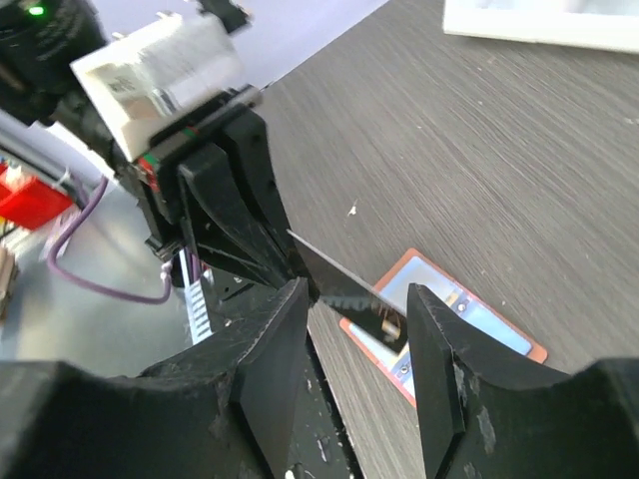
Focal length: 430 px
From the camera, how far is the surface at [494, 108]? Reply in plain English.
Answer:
The camera is 45.9 cm from the surface at [494, 108].
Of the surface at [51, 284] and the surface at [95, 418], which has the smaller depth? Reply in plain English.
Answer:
The surface at [95, 418] sits closer.
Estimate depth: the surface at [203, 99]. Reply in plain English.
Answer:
Maybe 17.3 cm.
